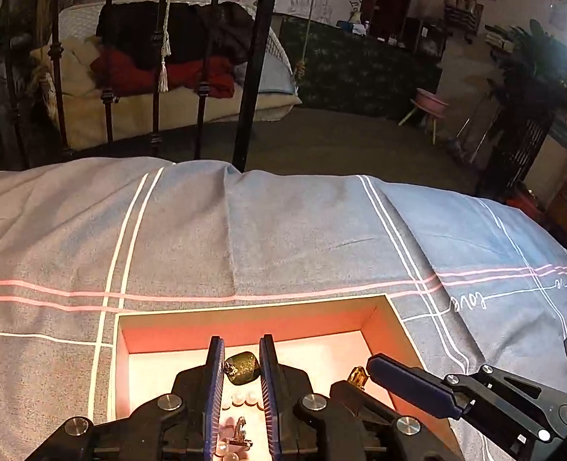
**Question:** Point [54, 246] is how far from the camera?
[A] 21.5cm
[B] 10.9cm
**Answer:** A

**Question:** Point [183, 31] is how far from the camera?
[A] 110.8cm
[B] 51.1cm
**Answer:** A

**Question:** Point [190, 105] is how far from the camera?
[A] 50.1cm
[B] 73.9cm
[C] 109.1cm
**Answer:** C

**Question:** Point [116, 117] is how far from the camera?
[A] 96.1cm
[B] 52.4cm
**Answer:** A

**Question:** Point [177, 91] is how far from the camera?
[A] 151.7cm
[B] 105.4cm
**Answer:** B

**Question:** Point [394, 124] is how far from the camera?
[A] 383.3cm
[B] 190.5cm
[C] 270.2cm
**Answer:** C

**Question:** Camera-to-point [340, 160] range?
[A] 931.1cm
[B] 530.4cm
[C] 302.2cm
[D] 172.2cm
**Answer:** D

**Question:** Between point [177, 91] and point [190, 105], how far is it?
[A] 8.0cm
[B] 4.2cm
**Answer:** A

